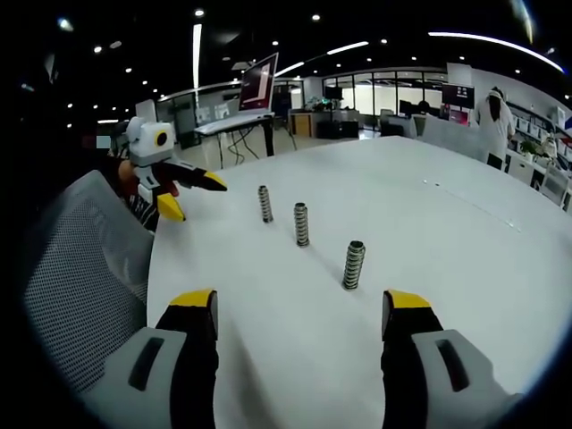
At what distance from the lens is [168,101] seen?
431.9 centimetres

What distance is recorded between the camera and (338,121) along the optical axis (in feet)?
13.75

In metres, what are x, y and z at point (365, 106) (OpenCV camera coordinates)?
(2.233, -3.253, 4.867)

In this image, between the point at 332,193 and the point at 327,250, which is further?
the point at 332,193

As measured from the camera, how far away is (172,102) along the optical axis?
4377mm

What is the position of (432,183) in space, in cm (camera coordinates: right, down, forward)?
(35.5, -7.5, 38.7)

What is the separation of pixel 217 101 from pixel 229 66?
1.21 m

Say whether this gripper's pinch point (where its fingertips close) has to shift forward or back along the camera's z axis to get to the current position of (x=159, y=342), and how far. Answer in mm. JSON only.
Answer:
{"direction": "back", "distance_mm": 84}

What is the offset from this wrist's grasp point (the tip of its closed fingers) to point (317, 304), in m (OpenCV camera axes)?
(0.020, 0.028, 0.044)

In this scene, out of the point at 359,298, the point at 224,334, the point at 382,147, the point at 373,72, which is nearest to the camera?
the point at 224,334

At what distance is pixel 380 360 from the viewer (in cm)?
10.7

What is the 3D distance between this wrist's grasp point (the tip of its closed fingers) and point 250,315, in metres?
0.07

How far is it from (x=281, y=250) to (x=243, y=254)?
0.170 ft

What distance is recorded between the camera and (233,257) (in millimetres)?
239

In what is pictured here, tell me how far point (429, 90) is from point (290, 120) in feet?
13.28

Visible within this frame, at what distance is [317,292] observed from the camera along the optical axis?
18.2cm

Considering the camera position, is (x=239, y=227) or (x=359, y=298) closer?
(x=359, y=298)

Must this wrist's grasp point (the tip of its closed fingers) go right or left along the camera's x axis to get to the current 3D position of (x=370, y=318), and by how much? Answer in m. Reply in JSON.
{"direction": "right", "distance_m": 0.067}

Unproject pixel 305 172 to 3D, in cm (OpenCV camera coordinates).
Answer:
(3.2, -10.9, 49.8)

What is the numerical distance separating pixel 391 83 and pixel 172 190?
602.4 centimetres

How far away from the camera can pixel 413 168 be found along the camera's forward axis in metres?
0.48

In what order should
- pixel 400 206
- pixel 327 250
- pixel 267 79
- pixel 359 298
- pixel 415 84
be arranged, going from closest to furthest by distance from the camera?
1. pixel 359 298
2. pixel 327 250
3. pixel 400 206
4. pixel 267 79
5. pixel 415 84

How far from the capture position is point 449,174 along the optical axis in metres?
0.44

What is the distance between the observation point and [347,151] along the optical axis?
0.66 meters

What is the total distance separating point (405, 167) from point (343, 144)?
336mm

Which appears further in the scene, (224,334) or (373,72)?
(373,72)

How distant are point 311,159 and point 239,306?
0.51 m
